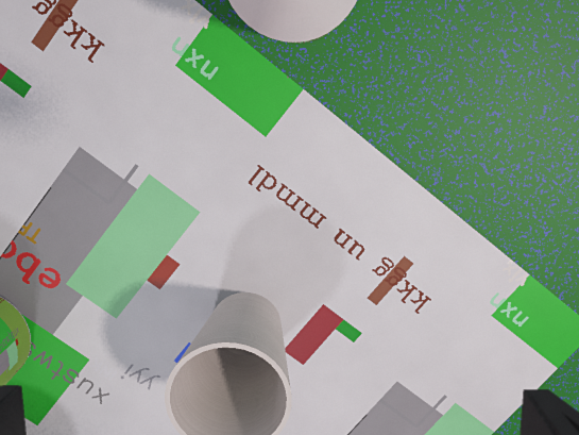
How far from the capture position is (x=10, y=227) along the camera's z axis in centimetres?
44.3

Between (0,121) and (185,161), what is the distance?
125 mm

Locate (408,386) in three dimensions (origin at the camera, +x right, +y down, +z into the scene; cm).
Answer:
(9.1, 12.9, 46.6)

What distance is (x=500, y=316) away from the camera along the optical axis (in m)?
0.45

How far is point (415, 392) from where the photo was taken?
0.47m

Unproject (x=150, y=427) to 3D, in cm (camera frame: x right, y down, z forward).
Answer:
(-10.7, 16.2, 48.3)

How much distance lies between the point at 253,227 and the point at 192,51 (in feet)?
0.41

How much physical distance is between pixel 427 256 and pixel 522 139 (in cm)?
10.5

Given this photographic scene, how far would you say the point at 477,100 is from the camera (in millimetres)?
407

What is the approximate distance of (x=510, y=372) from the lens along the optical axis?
1.510 ft

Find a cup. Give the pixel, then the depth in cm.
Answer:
[233,381], 43.0 cm

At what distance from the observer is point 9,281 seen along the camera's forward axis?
45.4cm

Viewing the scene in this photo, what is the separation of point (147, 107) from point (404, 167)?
7.06 inches

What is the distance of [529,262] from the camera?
1.431 feet

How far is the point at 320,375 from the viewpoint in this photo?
466 mm
